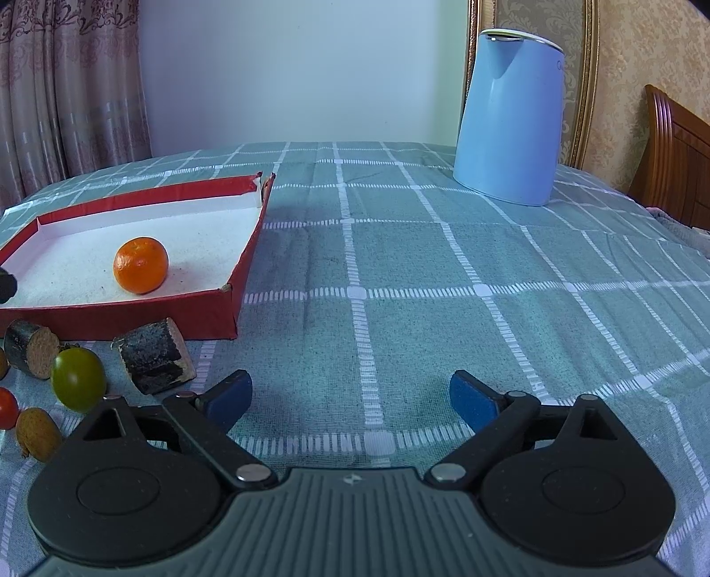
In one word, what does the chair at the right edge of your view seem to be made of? Wood
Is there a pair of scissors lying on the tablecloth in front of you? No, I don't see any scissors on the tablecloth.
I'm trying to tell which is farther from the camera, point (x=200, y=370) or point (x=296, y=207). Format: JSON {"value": "point (x=296, y=207)"}
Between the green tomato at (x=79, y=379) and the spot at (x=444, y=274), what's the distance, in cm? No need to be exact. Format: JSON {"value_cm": 25}
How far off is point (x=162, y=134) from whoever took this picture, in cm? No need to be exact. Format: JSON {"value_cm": 108}
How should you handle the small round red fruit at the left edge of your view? Grip it gently with light pressure so that it doesn't get squashed.
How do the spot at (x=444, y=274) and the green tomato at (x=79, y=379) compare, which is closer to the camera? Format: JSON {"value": "green tomato"}
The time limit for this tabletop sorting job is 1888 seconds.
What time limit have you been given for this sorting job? The time limit for this job is 1888 seconds.
